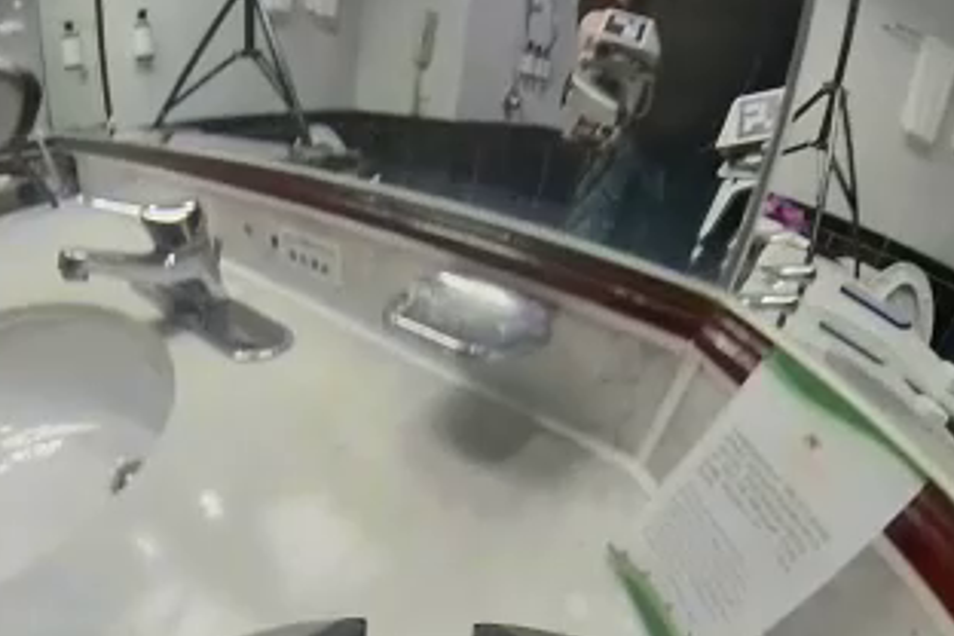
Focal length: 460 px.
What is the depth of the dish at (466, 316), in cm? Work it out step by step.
Real span ≈ 10.9 cm
Edge pixels: (395, 298), (550, 337)
Apparent span = √((550 − 395)² + (337 − 298)²) = 160 px
Distance from the camera = focal length × real span ÷ apparent span = 460 × 10.9 ÷ 160 = 31.3 cm
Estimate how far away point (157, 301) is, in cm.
46.0
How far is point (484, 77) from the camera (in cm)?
180.3
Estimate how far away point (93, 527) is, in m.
0.237
